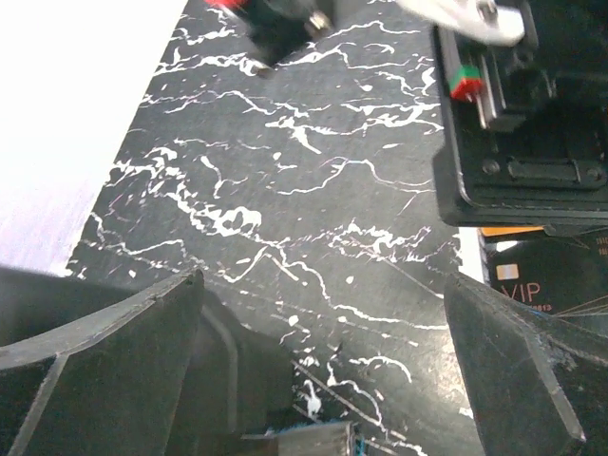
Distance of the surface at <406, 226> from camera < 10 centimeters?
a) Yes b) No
b) No
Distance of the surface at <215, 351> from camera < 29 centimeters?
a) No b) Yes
b) Yes
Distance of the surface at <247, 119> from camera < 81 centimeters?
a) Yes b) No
a) Yes
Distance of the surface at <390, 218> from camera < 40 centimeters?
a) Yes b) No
a) Yes
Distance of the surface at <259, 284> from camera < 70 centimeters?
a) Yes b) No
a) Yes
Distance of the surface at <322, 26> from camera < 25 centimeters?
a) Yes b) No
a) Yes
